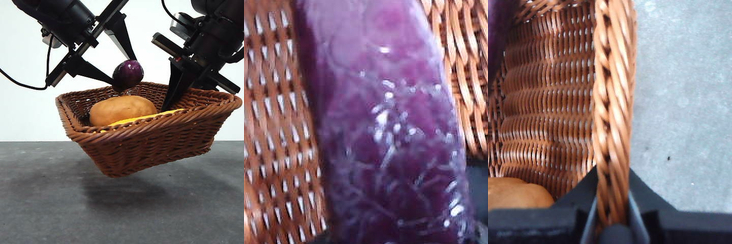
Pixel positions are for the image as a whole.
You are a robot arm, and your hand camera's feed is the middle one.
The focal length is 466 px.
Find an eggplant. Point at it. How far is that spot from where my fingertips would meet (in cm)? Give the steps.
Where the fingertips would meet: pixel (406, 238), depth ≈ 13.3 cm
Eggplant: pixel (385, 164), depth ≈ 9.0 cm
Forward = object depth - fingertip depth = 9.0 - 13.3 = -4.3 cm
Right of the fingertips ≈ -0.4 cm
Down from the fingertips ≈ -2.3 cm
Straight-line distance = √(forward² + right² + down²) = √((-4.3)² + (-0.4)² + (-2.3)²) = 4.9 cm
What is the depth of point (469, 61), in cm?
22.5
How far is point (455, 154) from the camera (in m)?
0.093
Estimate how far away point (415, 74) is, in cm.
9.2
